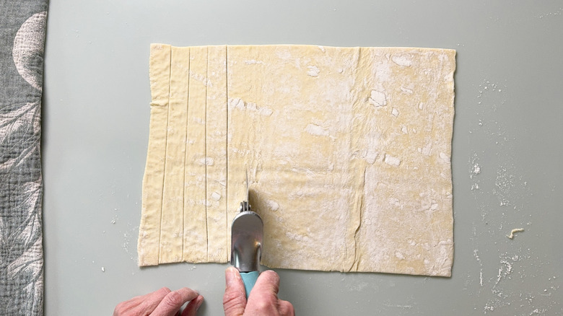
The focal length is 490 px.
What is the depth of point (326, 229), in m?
0.594
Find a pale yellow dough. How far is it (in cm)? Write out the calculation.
Position in the image: (303, 155)
Opposite edges: (149, 148), (448, 161)
Apparent span = sqrt((448 - 149)**2 + (161 - 148)**2) = 299 px
Real span ~ 36.1 cm
Depth = focal length * real span / apparent span = 490 * 36.1 / 299 = 59.2 cm
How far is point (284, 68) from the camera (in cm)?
59.9
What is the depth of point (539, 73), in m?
0.612
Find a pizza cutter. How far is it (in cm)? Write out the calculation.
Position in the image: (247, 242)
Opposite edges: (247, 170), (247, 297)
Apparent span = 297 - 170 = 127 px
Real span ~ 14.3 cm
Depth = focal length * real span / apparent span = 490 * 14.3 / 127 = 55.2 cm
